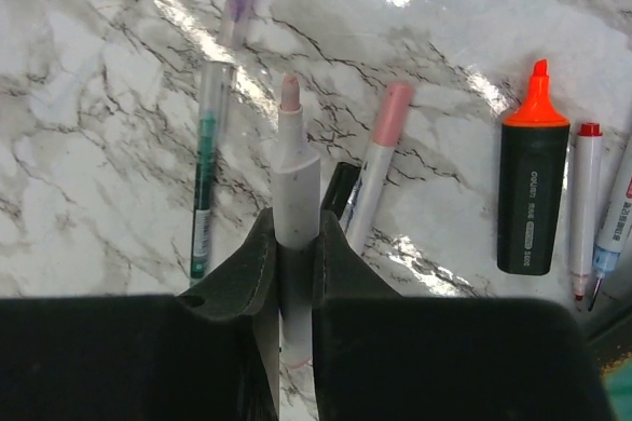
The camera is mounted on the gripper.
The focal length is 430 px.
Operator: Which way, and how far, should the hand shift sideways to be centered on the red cap located at (x=589, y=128)? Give it in cm.
Robot: 12.4cm to the right
Operator: Does the TCP fall short of the red cap located at (x=589, y=128) after 7cm along its heading? True or false?
Robot: False
